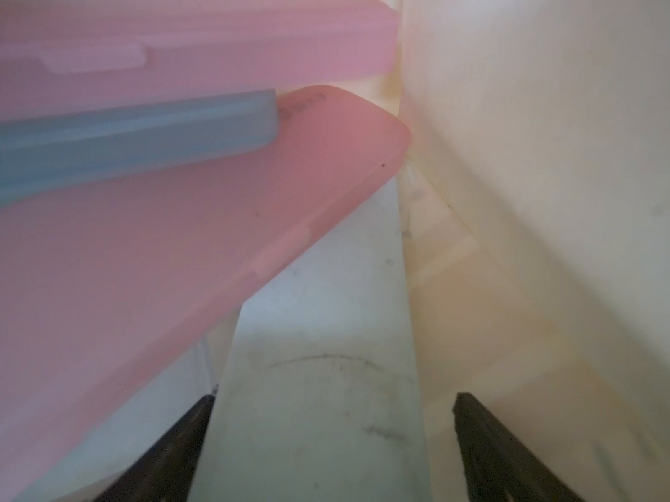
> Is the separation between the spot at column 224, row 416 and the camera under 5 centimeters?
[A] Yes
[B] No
B
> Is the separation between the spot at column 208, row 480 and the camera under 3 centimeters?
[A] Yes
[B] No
B
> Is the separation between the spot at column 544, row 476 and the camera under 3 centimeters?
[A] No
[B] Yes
A
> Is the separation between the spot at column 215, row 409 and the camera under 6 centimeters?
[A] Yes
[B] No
B
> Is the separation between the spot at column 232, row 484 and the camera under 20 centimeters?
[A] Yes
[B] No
A
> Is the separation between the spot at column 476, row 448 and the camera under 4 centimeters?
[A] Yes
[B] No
B
